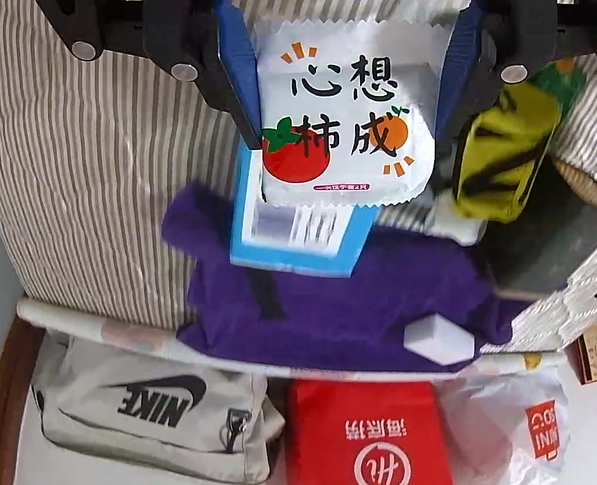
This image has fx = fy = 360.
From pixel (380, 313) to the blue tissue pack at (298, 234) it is 8 inches.
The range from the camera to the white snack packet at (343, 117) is 4 inches.
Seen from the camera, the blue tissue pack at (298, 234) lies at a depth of 9 inches.
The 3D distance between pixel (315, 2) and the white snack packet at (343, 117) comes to 5 inches.
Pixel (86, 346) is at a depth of 16 inches.
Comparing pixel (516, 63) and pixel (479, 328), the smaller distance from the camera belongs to pixel (516, 63).
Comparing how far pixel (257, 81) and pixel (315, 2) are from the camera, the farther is pixel (315, 2).
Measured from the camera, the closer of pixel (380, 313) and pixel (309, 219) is pixel (309, 219).
